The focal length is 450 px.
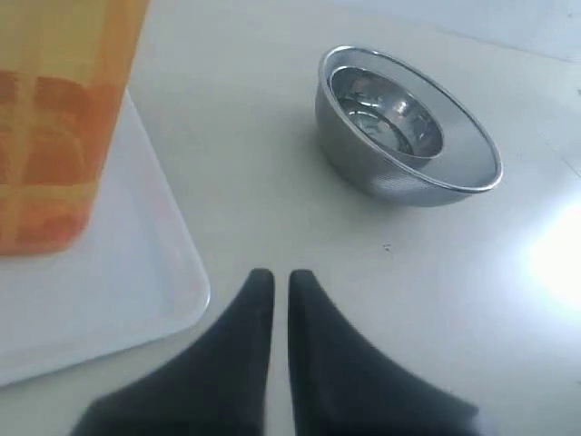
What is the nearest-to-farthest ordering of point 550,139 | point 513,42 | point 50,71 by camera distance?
point 50,71 < point 550,139 < point 513,42

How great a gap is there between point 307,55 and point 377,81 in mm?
139

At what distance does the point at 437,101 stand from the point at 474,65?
419 mm

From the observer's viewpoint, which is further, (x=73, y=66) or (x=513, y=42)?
(x=513, y=42)

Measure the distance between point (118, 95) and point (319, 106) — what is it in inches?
9.97

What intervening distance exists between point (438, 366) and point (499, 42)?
0.969 meters

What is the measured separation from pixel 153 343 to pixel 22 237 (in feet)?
0.316

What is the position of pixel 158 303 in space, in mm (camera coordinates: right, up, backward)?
(-82, -67, -285)

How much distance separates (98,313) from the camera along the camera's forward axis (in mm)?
266

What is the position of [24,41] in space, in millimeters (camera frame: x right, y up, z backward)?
(-102, 61, -176)

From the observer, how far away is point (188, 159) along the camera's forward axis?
38.6 centimetres

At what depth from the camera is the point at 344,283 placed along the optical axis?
361mm

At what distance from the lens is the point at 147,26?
49.9cm

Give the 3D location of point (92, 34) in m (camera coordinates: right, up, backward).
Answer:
(-0.079, 0.066, -0.182)

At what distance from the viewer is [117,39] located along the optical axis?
0.187 meters

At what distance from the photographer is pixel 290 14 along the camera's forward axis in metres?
0.681

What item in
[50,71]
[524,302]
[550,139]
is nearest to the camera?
[50,71]

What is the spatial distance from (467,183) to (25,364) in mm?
385

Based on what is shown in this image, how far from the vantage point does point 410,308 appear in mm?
372

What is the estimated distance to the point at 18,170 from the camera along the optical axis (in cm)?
22.1

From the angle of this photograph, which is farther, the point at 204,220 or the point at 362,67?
the point at 362,67

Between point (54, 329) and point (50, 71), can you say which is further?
point (54, 329)

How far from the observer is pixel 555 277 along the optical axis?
48.9cm
